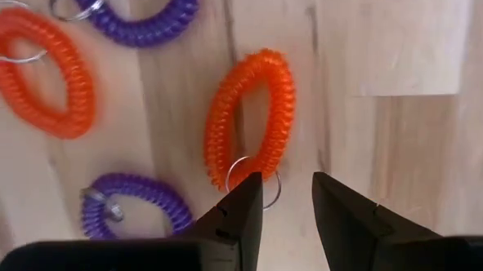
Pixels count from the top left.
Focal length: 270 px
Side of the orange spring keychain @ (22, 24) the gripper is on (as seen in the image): right
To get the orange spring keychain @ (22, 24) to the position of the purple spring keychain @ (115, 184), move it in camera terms 2.8 cm right, 6.9 cm down and 1.9 cm forward.
